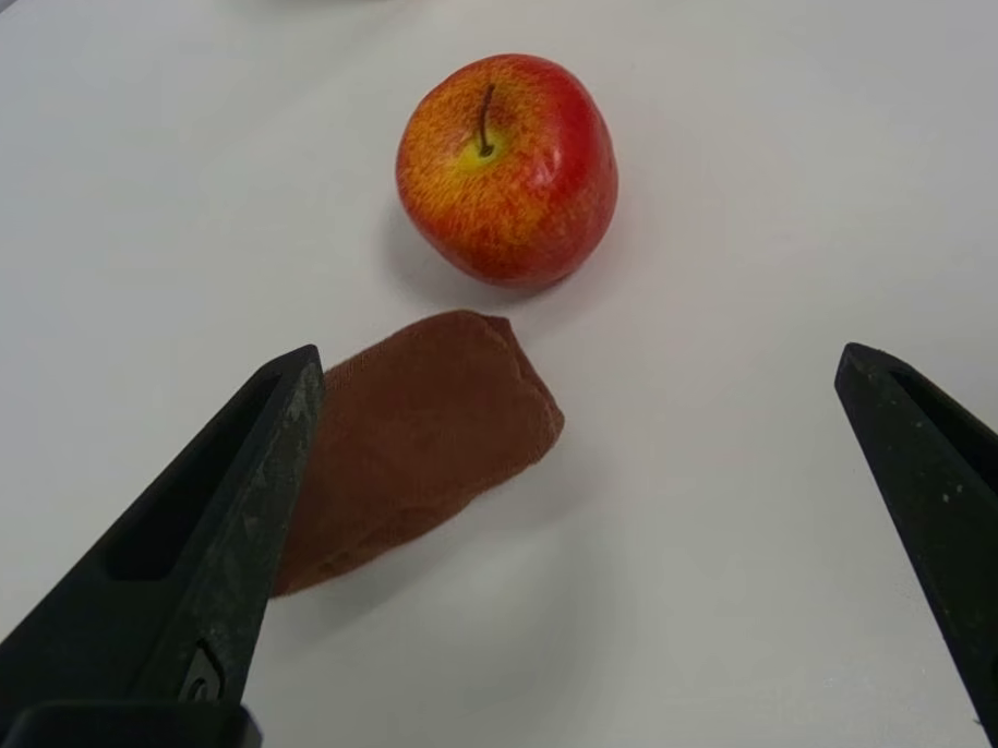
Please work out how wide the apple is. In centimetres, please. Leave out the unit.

8.0

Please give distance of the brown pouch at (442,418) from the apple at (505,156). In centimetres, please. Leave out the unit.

8.9

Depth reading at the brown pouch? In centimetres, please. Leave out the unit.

21.7

